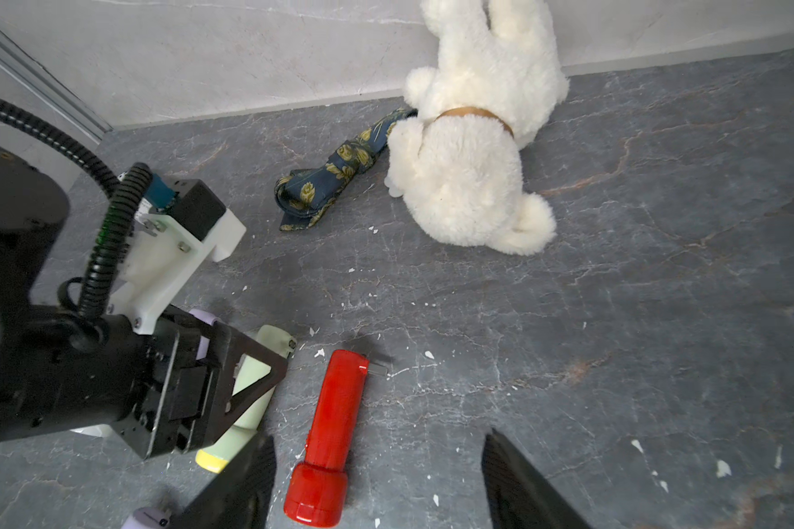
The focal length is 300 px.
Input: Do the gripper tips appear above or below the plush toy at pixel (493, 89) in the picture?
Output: below
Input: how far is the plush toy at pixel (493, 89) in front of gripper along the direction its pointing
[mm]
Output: about 240 mm
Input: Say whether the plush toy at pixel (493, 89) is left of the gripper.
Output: no
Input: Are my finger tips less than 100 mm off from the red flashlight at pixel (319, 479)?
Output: no
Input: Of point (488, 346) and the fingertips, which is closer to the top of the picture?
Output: point (488, 346)
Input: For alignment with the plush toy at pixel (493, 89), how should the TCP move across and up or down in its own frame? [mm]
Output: right: 94 mm and up: 103 mm
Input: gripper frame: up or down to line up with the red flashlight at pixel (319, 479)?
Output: down
